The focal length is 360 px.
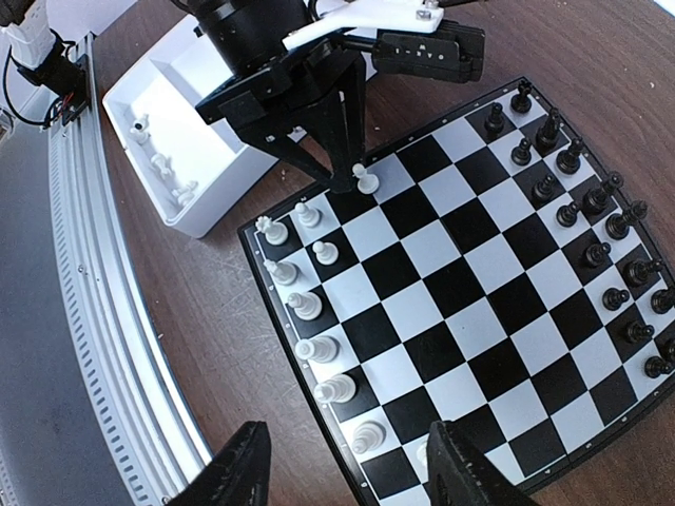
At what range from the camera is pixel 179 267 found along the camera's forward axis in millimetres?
311

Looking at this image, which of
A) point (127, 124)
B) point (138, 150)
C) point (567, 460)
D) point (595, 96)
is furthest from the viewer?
point (127, 124)

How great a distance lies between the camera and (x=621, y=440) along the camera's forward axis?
181 mm

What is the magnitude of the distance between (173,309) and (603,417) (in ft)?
1.18

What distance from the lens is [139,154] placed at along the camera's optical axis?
0.34 metres

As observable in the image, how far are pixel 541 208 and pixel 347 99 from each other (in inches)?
6.04

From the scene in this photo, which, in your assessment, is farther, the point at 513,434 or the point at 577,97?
the point at 577,97

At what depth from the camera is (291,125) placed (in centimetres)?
18.6

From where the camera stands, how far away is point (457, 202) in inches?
9.61

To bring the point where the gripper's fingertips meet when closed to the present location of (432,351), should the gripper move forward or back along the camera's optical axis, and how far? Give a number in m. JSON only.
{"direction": "forward", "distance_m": 0.130}

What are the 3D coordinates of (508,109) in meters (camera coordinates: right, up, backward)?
(0.134, 0.114, -0.253)

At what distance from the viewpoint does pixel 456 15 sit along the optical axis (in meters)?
0.31

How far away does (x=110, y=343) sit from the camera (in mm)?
309

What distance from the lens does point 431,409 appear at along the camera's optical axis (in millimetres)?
212

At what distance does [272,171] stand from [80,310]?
278 millimetres

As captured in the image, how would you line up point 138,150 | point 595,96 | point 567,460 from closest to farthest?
point 567,460 < point 595,96 < point 138,150

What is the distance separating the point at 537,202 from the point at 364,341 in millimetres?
156

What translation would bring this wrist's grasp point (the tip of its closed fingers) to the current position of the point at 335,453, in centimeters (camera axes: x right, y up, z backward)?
(-0.6, -8.6, -12.8)

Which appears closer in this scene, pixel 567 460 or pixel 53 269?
pixel 567 460

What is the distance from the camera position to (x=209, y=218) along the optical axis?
300 millimetres

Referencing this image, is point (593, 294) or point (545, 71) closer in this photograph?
point (593, 294)

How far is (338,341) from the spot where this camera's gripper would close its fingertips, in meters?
0.15

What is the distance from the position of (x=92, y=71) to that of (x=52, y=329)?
45.5 cm

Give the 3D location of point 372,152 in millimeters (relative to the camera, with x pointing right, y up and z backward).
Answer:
(24, 77, -274)

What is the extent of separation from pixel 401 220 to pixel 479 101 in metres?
0.12

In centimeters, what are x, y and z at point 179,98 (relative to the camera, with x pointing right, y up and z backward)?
(-19.6, 18.3, -37.4)

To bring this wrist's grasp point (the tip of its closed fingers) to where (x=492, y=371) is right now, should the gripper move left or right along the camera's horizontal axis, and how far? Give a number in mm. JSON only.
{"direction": "right", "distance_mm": 95}
